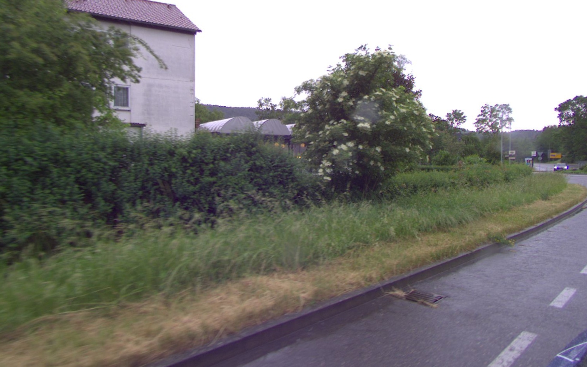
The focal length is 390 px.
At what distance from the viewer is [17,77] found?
5.68m

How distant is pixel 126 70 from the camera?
316 inches

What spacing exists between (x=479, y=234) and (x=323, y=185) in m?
3.58

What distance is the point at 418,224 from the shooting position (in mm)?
7442

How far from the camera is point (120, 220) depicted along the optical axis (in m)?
6.12

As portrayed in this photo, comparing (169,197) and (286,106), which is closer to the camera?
(169,197)

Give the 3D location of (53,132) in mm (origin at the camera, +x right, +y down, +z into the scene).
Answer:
(-3489, -708, 5298)

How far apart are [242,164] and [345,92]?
11.2 ft

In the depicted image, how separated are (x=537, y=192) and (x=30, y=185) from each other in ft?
56.8

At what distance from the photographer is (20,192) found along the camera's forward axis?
16.8 ft

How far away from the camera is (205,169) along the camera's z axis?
7237mm

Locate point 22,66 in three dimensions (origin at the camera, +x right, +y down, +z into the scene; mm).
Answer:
(-4210, -1751, 5586)

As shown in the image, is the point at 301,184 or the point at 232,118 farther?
the point at 232,118

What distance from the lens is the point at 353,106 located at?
1052 cm

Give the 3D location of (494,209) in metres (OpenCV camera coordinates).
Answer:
(5.51, 0.68, 11.25)

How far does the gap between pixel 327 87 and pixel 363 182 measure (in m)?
2.77

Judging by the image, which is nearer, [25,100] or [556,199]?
[25,100]

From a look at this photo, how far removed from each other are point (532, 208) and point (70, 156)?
493 inches

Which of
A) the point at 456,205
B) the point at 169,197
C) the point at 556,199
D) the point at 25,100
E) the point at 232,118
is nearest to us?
the point at 25,100

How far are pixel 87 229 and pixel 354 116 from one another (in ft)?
21.2

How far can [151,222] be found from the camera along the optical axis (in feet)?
22.9

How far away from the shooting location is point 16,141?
16.9 feet

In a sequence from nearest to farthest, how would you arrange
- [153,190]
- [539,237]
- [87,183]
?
[87,183] → [153,190] → [539,237]
